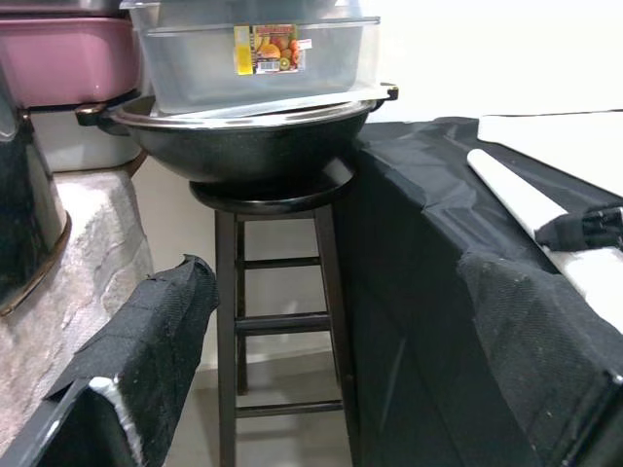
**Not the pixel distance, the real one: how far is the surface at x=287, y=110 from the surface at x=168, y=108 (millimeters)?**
162 mm

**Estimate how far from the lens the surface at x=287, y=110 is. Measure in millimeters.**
529 mm

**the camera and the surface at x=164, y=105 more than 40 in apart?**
no

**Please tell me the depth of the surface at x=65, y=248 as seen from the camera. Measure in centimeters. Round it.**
39 cm

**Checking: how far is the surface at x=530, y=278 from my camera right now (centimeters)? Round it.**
8 cm

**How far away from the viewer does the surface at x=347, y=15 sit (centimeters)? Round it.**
51 cm

